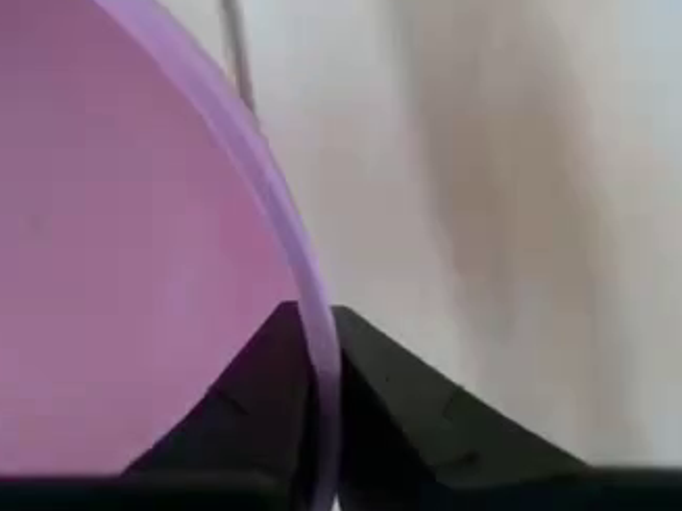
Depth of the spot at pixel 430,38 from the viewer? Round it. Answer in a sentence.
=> The depth is 23cm.
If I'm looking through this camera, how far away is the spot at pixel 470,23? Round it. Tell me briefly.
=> Estimated at 22cm.
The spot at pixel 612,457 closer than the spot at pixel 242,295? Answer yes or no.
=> No
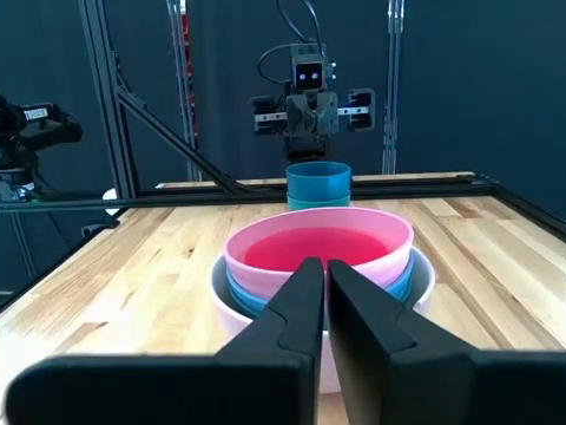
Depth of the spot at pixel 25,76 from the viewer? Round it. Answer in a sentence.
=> The depth is 161cm.
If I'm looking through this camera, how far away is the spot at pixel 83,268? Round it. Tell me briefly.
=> Estimated at 56cm.
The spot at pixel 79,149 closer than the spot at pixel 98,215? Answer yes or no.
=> No
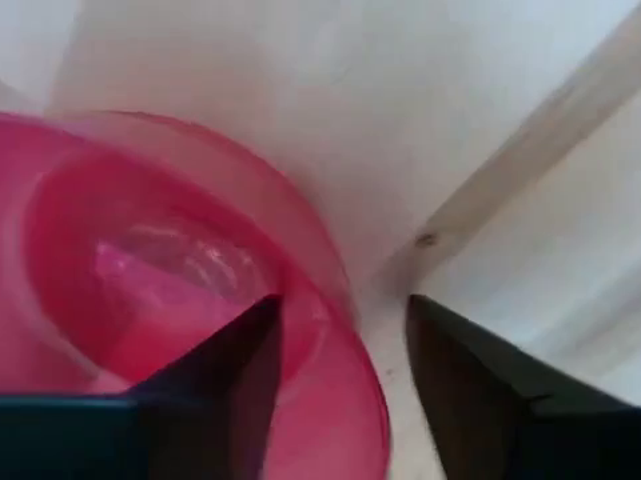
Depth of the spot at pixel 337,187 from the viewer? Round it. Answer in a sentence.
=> The depth is 10cm.
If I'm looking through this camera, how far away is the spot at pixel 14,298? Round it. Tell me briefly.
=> Estimated at 12cm.
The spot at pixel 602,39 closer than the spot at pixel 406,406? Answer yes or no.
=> Yes
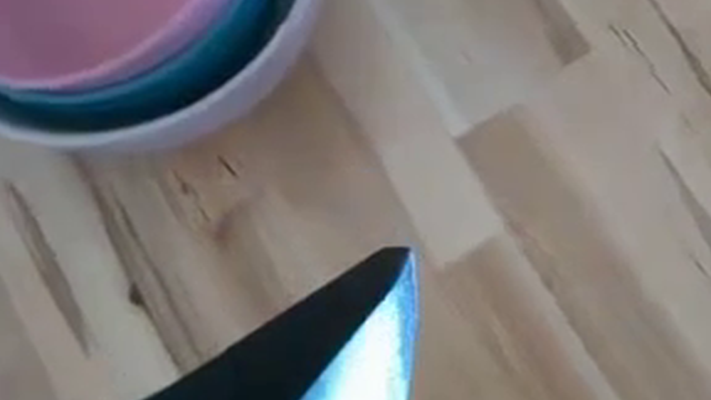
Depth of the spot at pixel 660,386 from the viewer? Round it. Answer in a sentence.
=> The depth is 37cm.
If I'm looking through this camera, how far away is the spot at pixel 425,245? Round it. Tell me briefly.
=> Estimated at 40cm.
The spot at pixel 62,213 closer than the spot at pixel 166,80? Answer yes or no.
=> No
